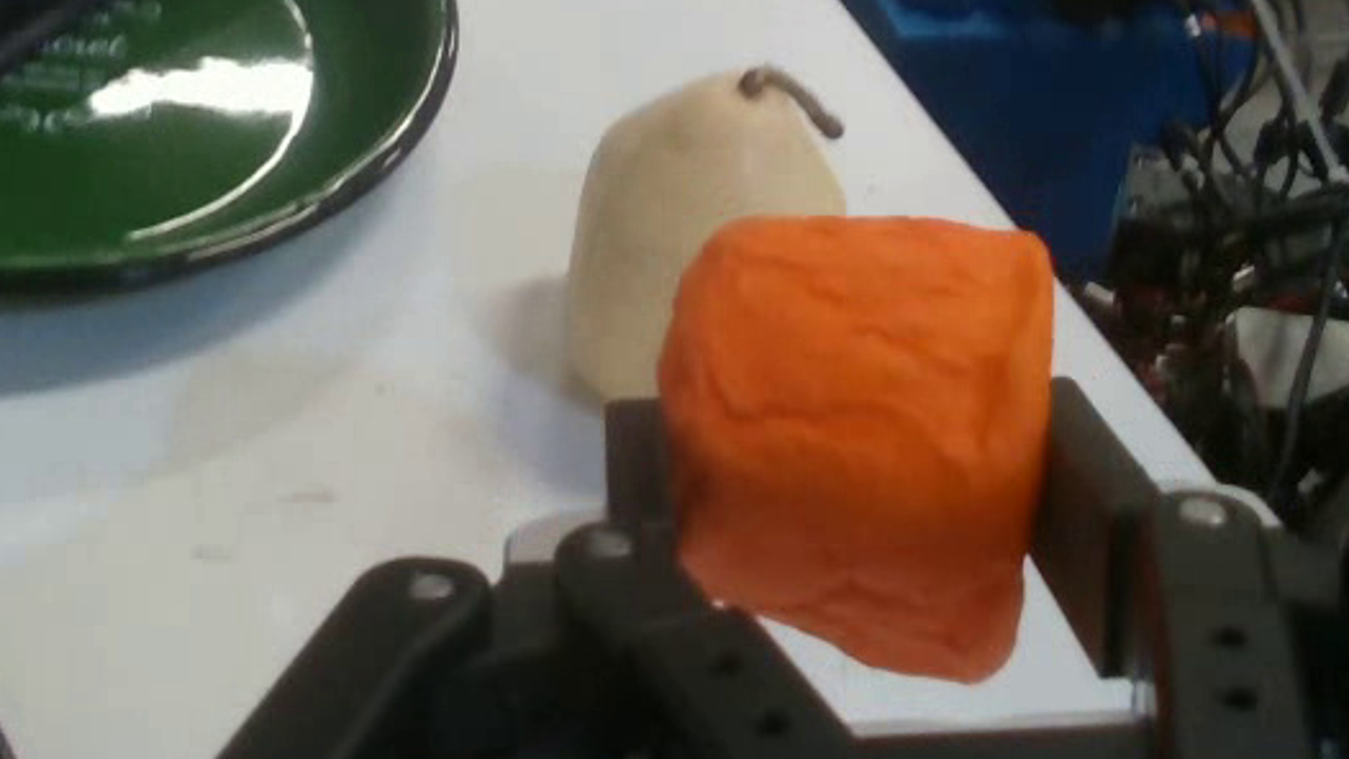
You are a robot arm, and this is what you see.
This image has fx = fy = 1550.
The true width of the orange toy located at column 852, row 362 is 4.0 cm.
